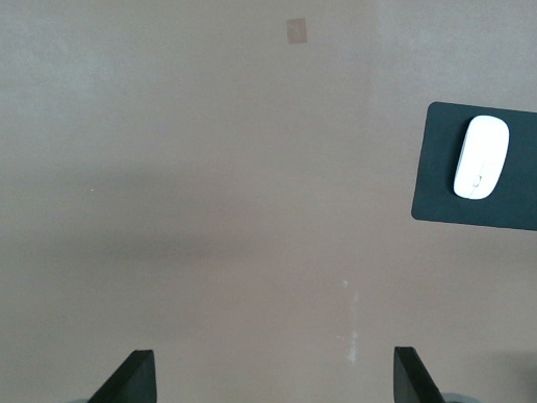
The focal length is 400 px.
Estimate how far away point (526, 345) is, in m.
0.620
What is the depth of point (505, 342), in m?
0.618
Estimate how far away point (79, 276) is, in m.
0.577
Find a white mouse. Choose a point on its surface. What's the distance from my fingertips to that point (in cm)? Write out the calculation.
Where the fingertips would meet: at (276, 356), depth ≈ 16.4 cm
White mouse: at (482, 157), depth ≈ 52.6 cm
Forward = object depth - fingertip depth = 52.6 - 16.4 = 36.2 cm
Right of the fingertips ≈ 24.7 cm
Down from the fingertips ≈ -12.2 cm
Total distance = √(forward² + right² + down²) = √(36.2² + 24.7² + (-12.2)²) = 45.5 cm
